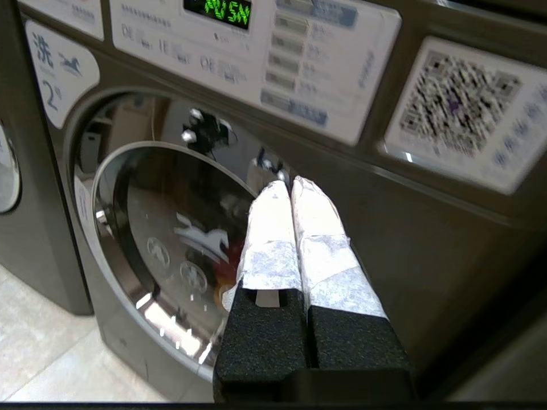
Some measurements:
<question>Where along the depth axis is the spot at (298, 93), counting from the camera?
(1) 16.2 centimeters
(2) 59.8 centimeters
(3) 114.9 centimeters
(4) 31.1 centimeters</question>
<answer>4</answer>
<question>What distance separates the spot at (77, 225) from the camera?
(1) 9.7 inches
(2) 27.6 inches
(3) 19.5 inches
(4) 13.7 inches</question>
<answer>2</answer>
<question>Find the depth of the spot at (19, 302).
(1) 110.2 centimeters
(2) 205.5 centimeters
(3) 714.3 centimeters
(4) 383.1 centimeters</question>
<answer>1</answer>
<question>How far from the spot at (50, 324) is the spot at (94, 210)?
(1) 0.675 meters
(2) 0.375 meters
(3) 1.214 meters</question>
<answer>1</answer>
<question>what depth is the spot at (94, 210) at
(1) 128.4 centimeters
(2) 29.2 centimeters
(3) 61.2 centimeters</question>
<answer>3</answer>
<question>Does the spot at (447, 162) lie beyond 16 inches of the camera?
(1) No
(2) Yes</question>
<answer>1</answer>
